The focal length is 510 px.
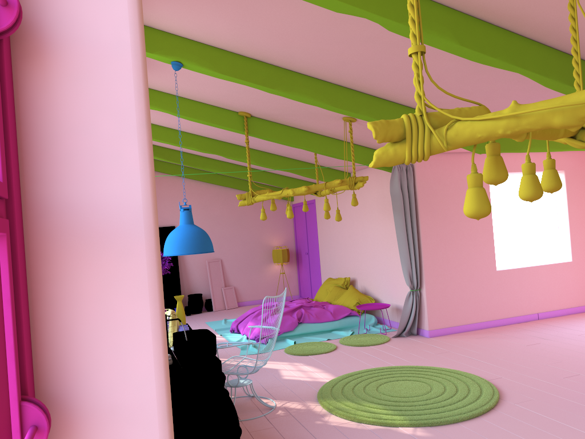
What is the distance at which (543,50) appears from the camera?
13.7 feet

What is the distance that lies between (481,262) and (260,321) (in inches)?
155

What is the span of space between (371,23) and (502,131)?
2907 mm

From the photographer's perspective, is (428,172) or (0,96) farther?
(428,172)

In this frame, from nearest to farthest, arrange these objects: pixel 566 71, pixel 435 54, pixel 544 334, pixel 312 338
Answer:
pixel 566 71, pixel 435 54, pixel 544 334, pixel 312 338

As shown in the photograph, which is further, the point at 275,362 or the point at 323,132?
the point at 323,132

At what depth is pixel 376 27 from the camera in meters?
4.38

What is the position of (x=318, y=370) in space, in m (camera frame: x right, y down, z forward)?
(0.34, 1.90, 6.67)

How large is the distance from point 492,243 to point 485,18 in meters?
5.27

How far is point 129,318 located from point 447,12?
383 cm

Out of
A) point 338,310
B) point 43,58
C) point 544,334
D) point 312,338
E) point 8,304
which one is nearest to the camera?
point 8,304

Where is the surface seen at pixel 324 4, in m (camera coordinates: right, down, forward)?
(0.23, -1.59, 3.65)

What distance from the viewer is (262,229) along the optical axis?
44.1 feet

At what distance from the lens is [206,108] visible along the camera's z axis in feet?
24.0

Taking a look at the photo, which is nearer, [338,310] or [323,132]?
[323,132]

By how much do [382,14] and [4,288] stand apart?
3581 millimetres

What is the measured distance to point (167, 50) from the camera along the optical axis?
5.18 meters

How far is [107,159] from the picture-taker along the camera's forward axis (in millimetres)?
812

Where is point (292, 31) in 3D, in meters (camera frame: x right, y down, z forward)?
(0.00, -1.80, 4.71)

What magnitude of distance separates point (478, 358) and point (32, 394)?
6677mm

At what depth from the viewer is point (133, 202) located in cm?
82

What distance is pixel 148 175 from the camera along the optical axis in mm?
834

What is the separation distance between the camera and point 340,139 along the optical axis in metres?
8.00
